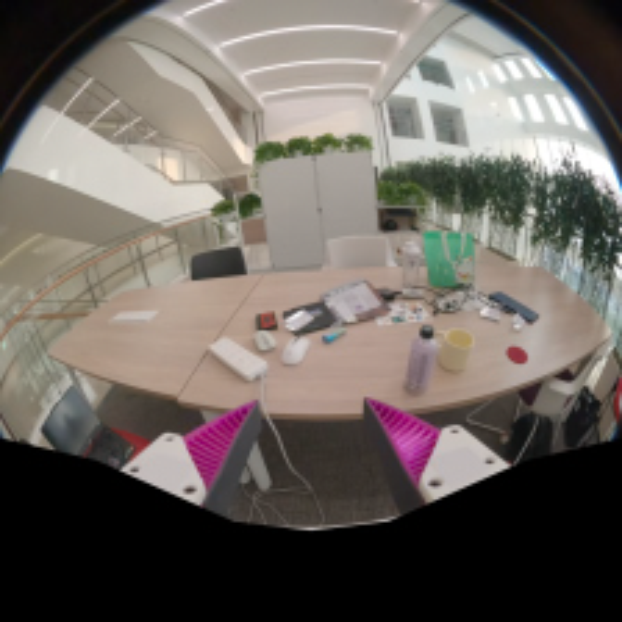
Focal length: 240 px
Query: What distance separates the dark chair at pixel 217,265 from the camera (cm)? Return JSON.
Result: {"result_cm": 176.1}
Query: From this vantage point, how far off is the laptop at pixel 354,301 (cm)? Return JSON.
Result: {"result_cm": 96.6}
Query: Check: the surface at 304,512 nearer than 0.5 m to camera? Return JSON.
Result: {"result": false}
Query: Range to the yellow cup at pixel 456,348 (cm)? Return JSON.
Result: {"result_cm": 53.9}
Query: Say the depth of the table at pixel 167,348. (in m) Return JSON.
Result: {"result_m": 0.814}
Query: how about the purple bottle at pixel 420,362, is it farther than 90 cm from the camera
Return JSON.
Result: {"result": false}
